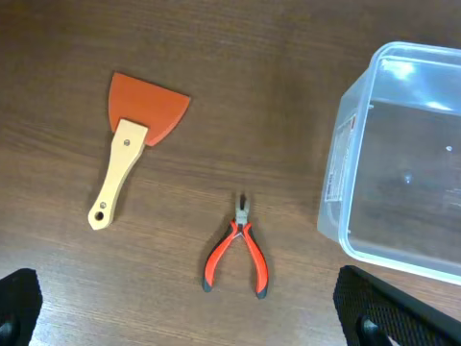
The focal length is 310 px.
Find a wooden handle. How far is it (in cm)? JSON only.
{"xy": [128, 139], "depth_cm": 35.8}
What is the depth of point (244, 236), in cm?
34.3
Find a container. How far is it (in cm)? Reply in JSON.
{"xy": [407, 207], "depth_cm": 34.0}
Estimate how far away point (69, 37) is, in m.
0.393
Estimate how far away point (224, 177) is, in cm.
36.0
